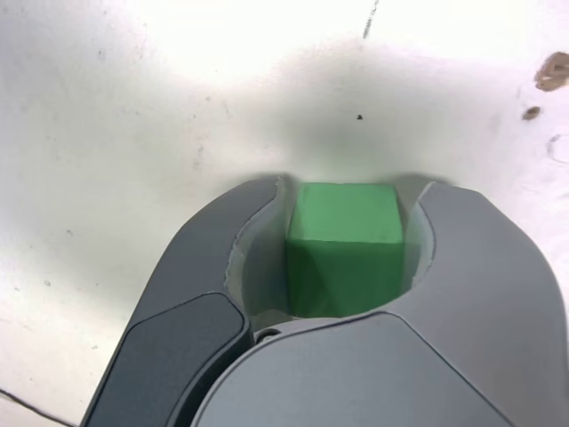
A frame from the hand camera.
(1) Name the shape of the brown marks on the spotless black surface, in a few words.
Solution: The surface is whitish and marked, not spotless black.
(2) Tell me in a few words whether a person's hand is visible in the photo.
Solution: No, only a gripper.
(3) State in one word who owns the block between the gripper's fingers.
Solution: Unknown
(4) Find the depth of the green cube @ [345, 242]. In centimetres, please. Number only.
Solution: 11.4
